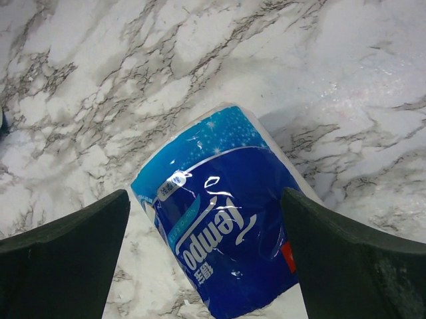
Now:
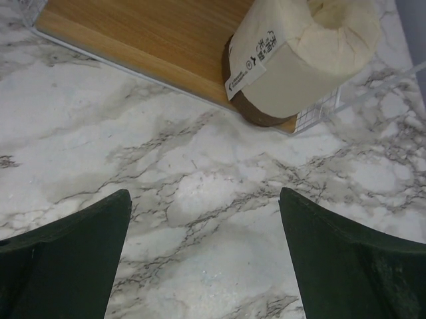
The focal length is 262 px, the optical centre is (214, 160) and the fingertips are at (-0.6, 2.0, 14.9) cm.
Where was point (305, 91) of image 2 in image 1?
out of view
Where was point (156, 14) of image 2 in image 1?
out of view
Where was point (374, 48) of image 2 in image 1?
out of view
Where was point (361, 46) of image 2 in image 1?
out of view
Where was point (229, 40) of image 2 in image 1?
out of view
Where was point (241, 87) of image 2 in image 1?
out of view
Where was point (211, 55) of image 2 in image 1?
out of view
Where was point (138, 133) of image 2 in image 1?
[135, 5]
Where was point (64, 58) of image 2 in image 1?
out of view
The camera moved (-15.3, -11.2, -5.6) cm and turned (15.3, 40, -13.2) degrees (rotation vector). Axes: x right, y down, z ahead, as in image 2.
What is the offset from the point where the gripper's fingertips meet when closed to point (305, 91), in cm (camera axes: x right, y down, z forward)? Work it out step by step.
Match in image 1: out of view, so can't triangulate
Depth by eye: about 22.0 cm
Right of the camera = (x - centre x) * depth / focal length = (305 - 214) * 22.0 / 262 = 7.6 cm
Down from the camera = (y - centre y) * depth / focal length = (91 - 160) * 22.0 / 262 = -5.8 cm
From the fingertips = (right, down, depth) - fingertips = (7.6, -5.8, 22.0) - (-0.6, 2.0, 14.9) = (8.2, -7.8, 7.1) cm
Is that point where the fingertips would close? no
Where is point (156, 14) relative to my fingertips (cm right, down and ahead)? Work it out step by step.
Match in image 1: out of view, so can't triangulate
Depth by eye: about 28.5 cm
Right of the camera: about -6.5 cm
Down from the camera: about -16.1 cm
From the fingertips = (right, down, depth) - fingertips = (-6.5, -16.1, 28.5) - (-0.6, 2.0, 14.9) = (-5.9, -18.1, 13.6) cm
Is that point where the fingertips would close? no
